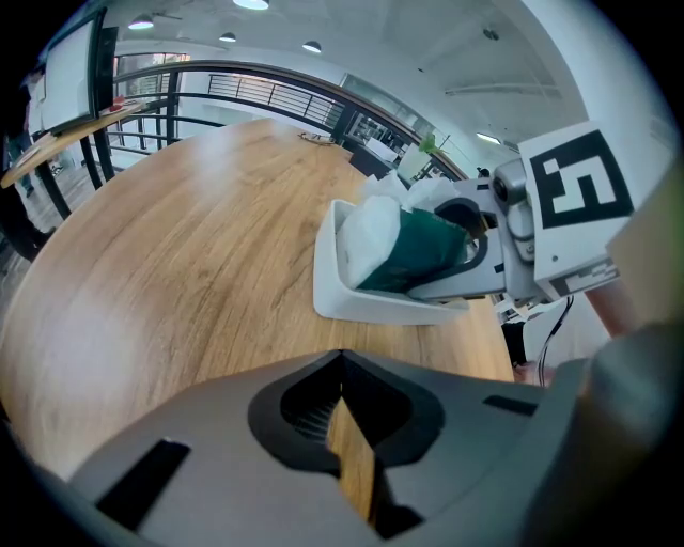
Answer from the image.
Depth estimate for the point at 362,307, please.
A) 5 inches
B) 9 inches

A)

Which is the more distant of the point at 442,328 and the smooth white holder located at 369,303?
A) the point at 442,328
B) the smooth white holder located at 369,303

A)

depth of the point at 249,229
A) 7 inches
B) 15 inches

A)

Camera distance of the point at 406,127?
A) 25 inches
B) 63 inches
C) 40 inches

A)

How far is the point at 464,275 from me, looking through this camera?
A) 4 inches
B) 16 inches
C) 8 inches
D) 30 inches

A)

